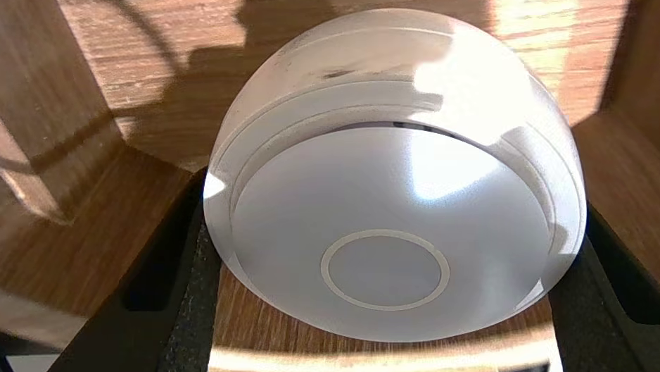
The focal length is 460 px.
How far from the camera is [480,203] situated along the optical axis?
0.093 metres

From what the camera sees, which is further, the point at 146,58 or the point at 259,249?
the point at 146,58

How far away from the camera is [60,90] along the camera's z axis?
0.208m

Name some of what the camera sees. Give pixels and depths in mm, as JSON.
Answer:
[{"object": "open wooden drawer", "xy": [126, 40], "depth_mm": 221}]

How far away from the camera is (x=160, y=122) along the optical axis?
247 mm

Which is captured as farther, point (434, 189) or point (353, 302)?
point (353, 302)

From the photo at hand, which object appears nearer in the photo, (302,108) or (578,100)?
(302,108)

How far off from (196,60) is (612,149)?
0.203 meters

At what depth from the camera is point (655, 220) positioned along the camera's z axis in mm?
179

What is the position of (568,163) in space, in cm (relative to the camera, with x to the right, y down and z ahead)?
(4.8, -0.5, 9.2)

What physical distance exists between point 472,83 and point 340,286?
0.056 m

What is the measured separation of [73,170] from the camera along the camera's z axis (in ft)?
0.690

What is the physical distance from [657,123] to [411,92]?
16.8 centimetres

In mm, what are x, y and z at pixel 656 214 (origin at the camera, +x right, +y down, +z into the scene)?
(131, 11, 179)

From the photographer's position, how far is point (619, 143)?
21.1 centimetres

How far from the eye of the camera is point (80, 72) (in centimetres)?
22.2

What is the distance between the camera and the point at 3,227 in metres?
0.186
